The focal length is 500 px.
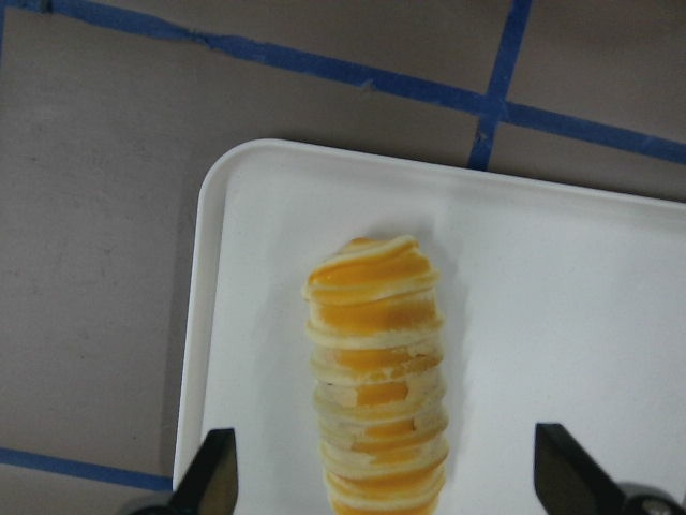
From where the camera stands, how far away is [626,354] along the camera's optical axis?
26.8 cm

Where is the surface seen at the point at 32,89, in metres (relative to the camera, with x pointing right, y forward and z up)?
(-0.145, 0.231, 0.078)

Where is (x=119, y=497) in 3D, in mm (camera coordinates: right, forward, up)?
(-127, 279, -135)

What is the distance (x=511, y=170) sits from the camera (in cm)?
24.7

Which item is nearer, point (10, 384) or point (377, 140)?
point (377, 140)

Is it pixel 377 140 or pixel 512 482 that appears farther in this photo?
pixel 512 482

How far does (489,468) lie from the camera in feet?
0.92

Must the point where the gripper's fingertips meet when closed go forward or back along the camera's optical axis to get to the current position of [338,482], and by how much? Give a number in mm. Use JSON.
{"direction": "forward", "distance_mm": 81}

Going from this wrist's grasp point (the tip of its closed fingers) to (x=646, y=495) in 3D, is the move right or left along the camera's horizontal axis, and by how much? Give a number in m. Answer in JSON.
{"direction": "right", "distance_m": 0.052}

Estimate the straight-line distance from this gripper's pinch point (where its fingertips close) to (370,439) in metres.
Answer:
0.07

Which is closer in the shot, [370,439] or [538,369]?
[370,439]

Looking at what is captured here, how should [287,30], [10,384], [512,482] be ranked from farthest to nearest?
[512,482] > [10,384] > [287,30]

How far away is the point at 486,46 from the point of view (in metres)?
0.23

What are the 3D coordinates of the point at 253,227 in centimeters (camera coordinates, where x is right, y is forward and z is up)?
(-4.5, 24.7, 1.5)

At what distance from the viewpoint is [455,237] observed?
0.25 metres

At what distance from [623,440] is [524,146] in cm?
17.5

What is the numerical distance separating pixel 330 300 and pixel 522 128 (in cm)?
12.5

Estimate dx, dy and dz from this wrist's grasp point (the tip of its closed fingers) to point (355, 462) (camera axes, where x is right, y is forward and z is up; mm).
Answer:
(-7, 73, -38)

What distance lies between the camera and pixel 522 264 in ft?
0.84

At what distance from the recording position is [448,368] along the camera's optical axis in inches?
10.51

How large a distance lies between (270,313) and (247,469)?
91 mm

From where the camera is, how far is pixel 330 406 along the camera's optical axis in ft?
0.76

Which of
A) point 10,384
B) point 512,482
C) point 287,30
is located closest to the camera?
point 287,30

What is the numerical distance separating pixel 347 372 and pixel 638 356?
16.4cm

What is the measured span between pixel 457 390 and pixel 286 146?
15.6cm

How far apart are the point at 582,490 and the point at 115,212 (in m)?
0.23

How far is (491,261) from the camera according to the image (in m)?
0.26
